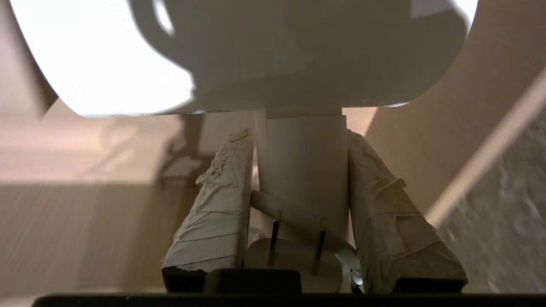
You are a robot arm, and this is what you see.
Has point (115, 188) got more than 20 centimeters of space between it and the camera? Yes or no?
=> Yes.
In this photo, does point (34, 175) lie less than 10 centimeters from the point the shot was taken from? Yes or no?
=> No.
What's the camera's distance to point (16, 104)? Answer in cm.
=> 21 centimeters.
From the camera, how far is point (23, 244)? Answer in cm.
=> 23 centimeters.
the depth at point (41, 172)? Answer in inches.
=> 10 inches.
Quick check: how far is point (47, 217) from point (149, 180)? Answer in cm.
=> 9 centimeters.
